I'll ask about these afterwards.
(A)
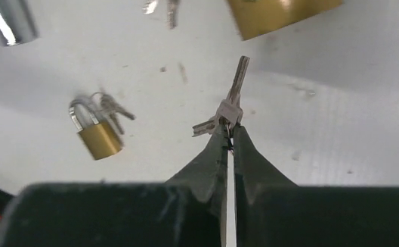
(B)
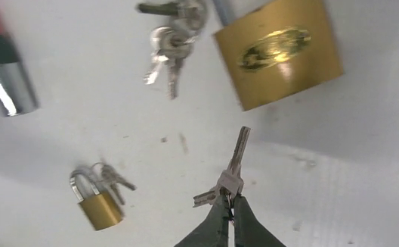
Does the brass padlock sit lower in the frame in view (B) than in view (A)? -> yes
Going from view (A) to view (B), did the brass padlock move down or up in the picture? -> down
